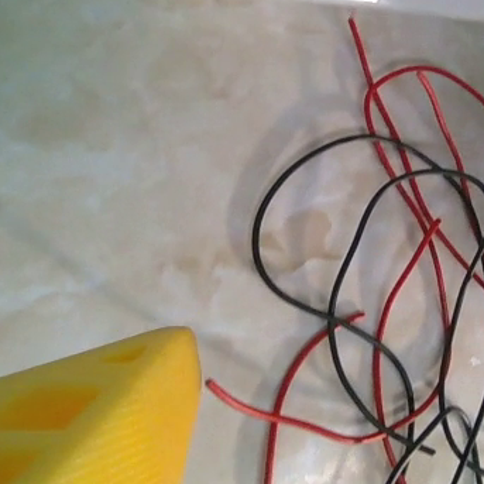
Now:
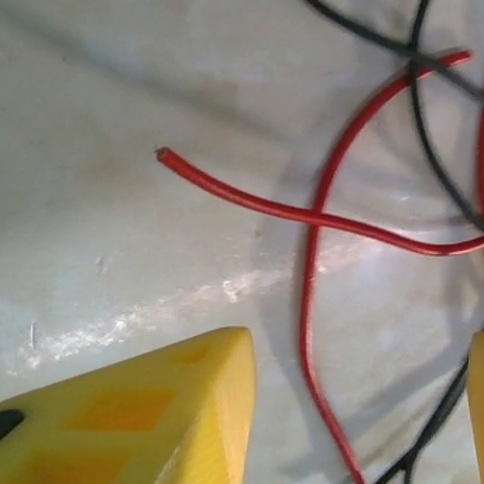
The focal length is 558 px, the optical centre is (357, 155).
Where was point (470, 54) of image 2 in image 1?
[364, 314]
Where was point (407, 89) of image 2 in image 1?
[327, 337]
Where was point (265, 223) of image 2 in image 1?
[244, 423]
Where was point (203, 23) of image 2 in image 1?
[217, 306]
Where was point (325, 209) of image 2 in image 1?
[281, 412]
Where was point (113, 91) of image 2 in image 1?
hidden
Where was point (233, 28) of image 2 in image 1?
[232, 308]
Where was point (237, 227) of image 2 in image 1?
[227, 427]
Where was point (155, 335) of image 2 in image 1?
out of view
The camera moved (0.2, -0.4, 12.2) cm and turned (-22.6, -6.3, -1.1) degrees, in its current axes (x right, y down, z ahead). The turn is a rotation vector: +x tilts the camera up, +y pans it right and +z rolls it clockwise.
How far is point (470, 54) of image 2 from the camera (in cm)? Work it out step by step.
Match in image 1: (364, 314)
Lens distortion: small
Corrected for the turn = (364, 314) rotated by (22.6, 6.3, 1.1) degrees = (424, 90)
Parallax in x = 424 - 470 = -46 px
Pixels from centre = 424 - 357 = 67 px
Depth = (focal length * move right - pixels from centre * move ahead) / parallax = (558 * 0.2 - 67 * 12.2) / (-46) = (111.6 - 817.4) / (-46) = -705.8 / (-46) = 15.3 cm
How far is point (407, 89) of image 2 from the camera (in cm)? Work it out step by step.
Match in image 1: (327, 337)
Lens distortion: small
Corrected for the turn = (327, 337) rotated by (22.6, 6.3, 1.1) degrees = (388, 111)
Parallax in y = 111 - 89 = 22 px
Pixels from centre = 111 - 155 = -44 px
Depth = (focal length * move down - pixels from centre * move ahead) / parallax = (558 * (-0.4) - (-44) * 12.2) / 22 = (-223.2 - (-536.8)) / 22 = 313.6 / 22 = 14.3 cm
